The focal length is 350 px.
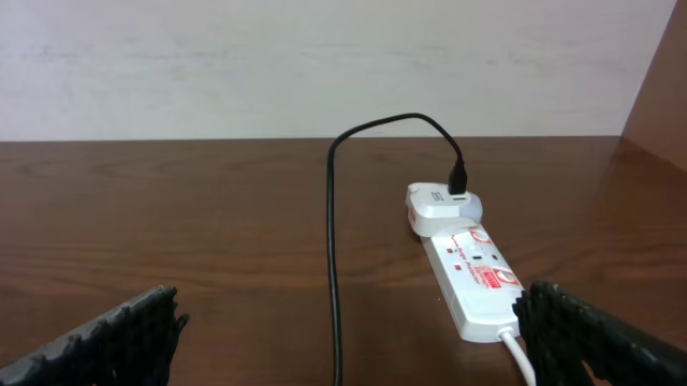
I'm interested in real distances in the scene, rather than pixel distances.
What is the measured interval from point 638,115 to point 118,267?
813 mm

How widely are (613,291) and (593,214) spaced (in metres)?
0.137

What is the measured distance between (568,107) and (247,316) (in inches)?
25.05

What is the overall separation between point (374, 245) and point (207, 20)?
16.34 inches

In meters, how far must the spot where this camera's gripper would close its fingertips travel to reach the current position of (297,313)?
0.217

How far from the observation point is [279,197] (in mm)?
453

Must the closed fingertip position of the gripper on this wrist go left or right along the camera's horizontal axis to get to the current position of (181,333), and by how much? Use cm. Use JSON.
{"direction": "left", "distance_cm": 4.3}

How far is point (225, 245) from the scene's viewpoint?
0.373 metres

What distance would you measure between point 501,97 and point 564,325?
0.606 metres

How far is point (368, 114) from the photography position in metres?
0.605

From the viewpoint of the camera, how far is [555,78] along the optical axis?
58.7cm

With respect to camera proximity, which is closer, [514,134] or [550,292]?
[550,292]

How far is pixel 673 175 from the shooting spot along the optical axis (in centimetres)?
51.6

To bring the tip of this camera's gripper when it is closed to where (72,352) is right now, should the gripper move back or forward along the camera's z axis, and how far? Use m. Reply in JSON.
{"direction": "back", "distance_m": 0.030}

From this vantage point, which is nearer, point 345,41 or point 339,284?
point 339,284

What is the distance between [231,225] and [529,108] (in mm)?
541

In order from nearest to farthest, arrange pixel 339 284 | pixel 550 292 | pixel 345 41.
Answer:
pixel 550 292
pixel 339 284
pixel 345 41

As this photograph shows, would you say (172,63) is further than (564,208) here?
Yes

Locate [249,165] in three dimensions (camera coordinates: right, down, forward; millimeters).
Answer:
(-138, -39, 531)

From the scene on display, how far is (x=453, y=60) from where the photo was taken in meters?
0.564

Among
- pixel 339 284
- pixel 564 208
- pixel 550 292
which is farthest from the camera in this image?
pixel 564 208

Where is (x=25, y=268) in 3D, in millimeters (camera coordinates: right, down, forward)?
(-315, 77, 345)

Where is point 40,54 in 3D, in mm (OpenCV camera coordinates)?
(-456, -209, 525)

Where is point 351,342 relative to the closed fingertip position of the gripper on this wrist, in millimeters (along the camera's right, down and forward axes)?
(9, 85, 180)

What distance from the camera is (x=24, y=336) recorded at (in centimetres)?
27.9

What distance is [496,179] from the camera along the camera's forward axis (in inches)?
19.59

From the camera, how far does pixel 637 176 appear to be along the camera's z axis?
20.30 inches
